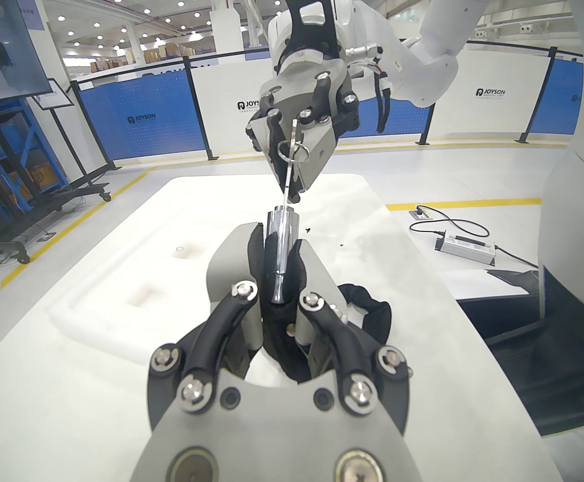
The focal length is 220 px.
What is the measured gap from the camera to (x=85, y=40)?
306.1 centimetres

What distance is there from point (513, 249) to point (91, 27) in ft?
19.35

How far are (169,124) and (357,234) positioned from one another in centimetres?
328.5

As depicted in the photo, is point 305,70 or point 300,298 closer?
point 300,298

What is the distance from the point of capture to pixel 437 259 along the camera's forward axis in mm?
1169

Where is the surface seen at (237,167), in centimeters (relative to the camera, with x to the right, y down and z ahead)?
(-52.7, -97.3, 271.7)

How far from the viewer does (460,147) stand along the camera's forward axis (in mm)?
2678

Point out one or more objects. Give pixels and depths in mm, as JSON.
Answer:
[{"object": "thin silver key", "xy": [287, 184], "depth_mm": 135}, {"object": "cylindrical lock", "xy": [280, 242], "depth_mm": 117}]

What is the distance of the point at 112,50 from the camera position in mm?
3399

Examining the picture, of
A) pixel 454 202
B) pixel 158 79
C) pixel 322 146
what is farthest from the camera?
pixel 158 79

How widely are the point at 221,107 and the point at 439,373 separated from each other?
3198 millimetres

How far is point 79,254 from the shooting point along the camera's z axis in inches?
59.64

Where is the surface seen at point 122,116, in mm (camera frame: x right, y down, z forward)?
(-2067, -1697, 2749)

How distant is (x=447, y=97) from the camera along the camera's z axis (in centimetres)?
264.3

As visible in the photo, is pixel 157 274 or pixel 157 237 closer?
pixel 157 274

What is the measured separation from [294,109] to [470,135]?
13.450 feet

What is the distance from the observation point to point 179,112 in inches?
106.50

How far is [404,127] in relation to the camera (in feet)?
9.10
